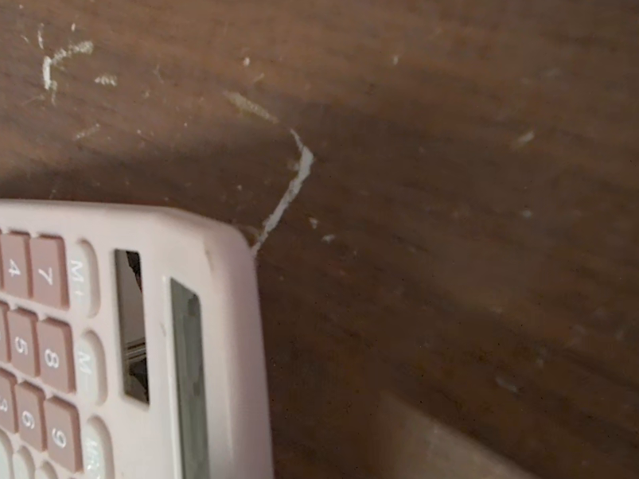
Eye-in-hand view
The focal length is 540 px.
How far from the camera would you say the spot at pixel (75, 75) is, in cm? Just the number. -> 14.6
Compared to the spot at pixel (545, 291), how much farther from the lens is the spot at pixel (46, 475), in cm? Just the number. -> 3.3
Estimate the camera's range to the spot at pixel (83, 220). Give it in cm. Just the number. -> 11.7
